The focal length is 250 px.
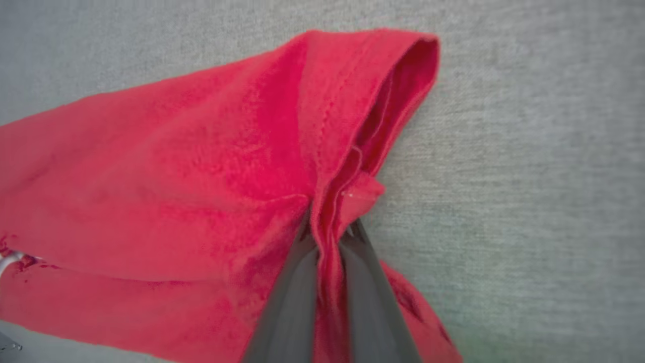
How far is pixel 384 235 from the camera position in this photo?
0.09 meters

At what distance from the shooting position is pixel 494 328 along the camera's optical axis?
0.08 m

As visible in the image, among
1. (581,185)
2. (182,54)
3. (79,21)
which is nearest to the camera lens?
(581,185)

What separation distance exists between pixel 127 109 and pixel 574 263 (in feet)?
0.64

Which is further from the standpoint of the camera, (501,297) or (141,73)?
(141,73)

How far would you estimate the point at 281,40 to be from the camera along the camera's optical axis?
10.4 centimetres

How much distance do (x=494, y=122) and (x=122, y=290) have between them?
0.619 feet

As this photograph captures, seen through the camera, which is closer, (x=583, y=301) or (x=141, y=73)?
(x=583, y=301)

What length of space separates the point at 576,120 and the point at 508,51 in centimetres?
3.0

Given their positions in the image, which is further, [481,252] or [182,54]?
[182,54]

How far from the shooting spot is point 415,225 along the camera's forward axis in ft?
0.28

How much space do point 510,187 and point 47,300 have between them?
0.26 meters

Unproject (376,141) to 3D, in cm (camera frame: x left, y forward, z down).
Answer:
(-1.9, 8.7, -1.4)

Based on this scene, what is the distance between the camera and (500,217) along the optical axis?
7.8cm

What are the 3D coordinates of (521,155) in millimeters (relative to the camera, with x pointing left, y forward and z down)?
(-63, 76, -8)

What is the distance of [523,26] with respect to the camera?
0.08 m

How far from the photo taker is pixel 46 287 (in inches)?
6.00

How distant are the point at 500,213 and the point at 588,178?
27mm

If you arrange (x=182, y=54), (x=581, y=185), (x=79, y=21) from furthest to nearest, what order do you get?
(x=79, y=21) > (x=182, y=54) > (x=581, y=185)

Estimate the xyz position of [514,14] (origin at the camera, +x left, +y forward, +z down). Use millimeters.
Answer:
(-63, 77, -54)

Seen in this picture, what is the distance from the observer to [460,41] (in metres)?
0.08

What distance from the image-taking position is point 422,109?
0.282ft

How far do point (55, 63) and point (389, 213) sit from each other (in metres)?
0.25
